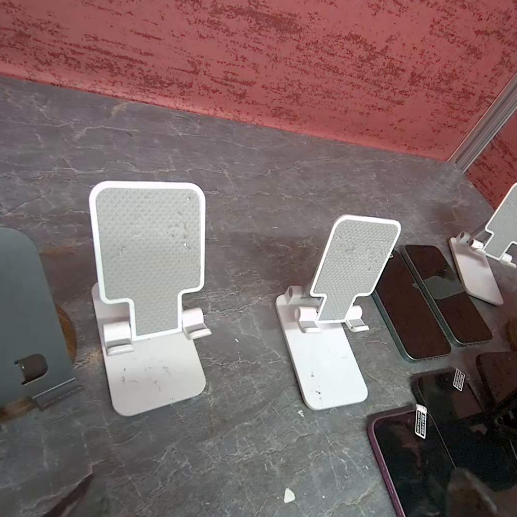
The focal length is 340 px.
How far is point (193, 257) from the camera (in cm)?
23.0
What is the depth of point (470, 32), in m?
0.569
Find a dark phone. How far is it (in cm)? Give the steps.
Position in the image: (451, 305)
Edges: (416, 245), (475, 343)
Apparent size = sqrt((475 - 416)^2 + (343 - 245)^2) = 114 px
Actual size: about 14.3 cm
Depth = focal length * actual size / apparent size = 340 * 14.3 / 114 = 42.6 cm
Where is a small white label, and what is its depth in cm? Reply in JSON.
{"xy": [421, 408], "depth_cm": 32.5}
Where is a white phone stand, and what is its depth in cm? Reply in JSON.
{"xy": [313, 314], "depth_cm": 29.6}
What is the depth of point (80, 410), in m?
0.231
